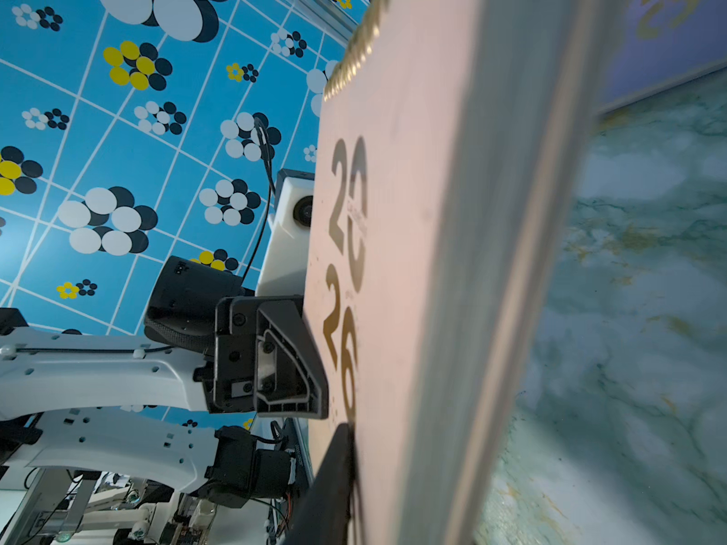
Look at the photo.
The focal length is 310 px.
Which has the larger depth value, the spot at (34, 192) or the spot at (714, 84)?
spot at (34, 192)

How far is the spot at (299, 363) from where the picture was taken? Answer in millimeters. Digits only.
152

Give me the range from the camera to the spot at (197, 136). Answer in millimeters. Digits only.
643

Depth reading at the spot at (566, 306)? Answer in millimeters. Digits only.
225

